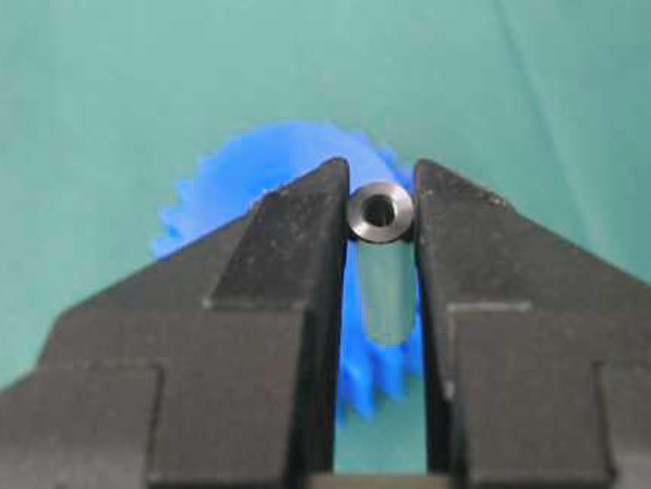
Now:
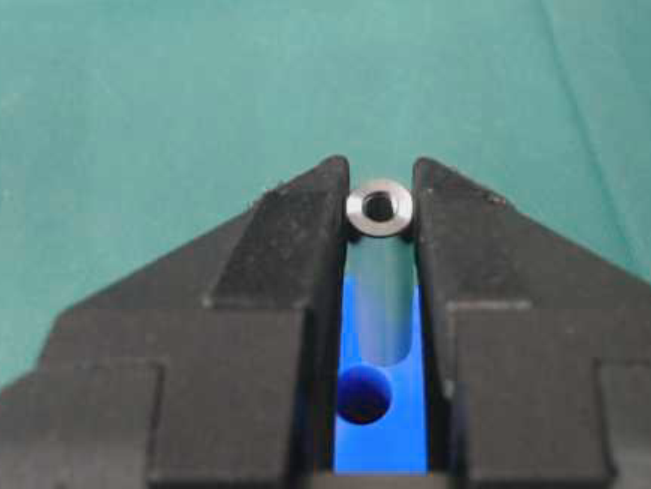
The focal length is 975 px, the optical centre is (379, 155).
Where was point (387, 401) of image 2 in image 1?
hidden
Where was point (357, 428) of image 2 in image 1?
hidden
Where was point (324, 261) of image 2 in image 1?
on the gripper
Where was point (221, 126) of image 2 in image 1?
[178, 19]
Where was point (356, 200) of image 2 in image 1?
moved
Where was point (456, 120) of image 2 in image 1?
[391, 12]
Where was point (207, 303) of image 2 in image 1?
on the gripper
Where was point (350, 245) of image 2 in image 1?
moved
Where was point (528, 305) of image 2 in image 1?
on the gripper
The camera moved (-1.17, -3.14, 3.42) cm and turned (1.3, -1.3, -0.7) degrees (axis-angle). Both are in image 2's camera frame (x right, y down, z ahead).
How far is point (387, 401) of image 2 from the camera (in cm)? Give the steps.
In image 1: hidden, so can't triangulate
Estimated depth ≈ 22.2 cm
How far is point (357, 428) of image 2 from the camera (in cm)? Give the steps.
In image 1: hidden, so can't triangulate
Estimated depth ≈ 21.1 cm
